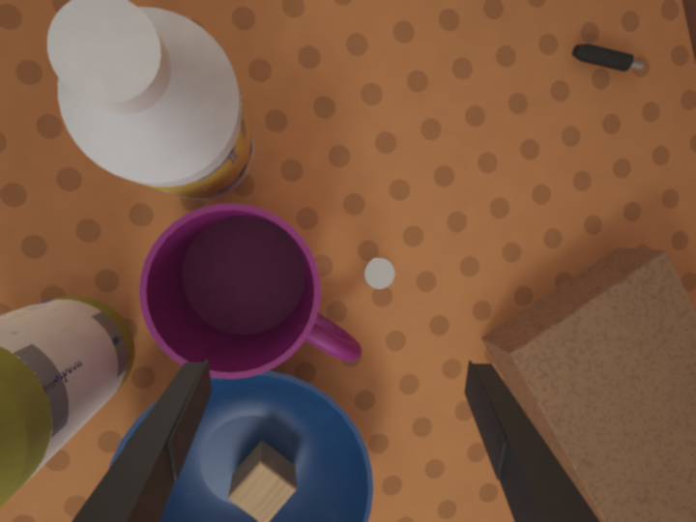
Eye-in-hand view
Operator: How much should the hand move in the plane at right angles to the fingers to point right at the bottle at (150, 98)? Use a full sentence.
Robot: To point right at the bottle at (150, 98), I need to shift 56 mm left and 86 mm up.
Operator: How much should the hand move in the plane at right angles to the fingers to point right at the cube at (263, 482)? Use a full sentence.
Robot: To point right at the cube at (263, 482), I need to shift 45 mm left and 130 mm down.
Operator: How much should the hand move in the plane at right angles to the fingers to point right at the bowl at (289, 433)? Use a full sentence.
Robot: To point right at the bowl at (289, 433), I need to shift 33 mm left and 125 mm down.
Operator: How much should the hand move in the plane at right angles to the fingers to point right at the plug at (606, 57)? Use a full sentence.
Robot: To point right at the plug at (606, 57), I need to shift 178 mm right and 100 mm up.
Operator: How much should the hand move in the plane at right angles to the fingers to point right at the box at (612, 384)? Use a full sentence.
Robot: To point right at the box at (612, 384), I need to shift 170 mm right and 88 mm down.
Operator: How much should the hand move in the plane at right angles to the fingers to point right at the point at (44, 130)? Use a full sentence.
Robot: To point right at the point at (44, 130), I need to shift 172 mm left and 60 mm up.
